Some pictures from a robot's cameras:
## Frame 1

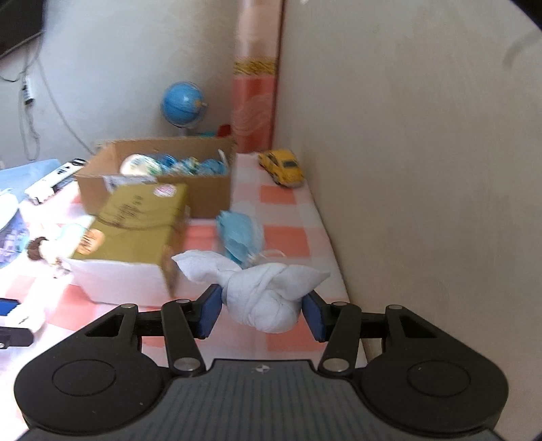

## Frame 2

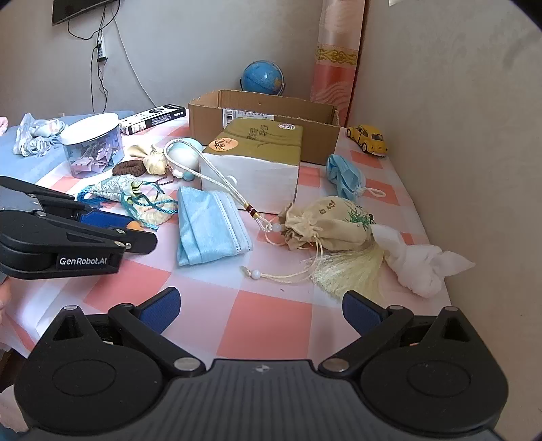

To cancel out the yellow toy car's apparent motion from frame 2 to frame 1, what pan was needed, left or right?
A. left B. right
A
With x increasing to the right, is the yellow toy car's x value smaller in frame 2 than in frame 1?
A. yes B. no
B
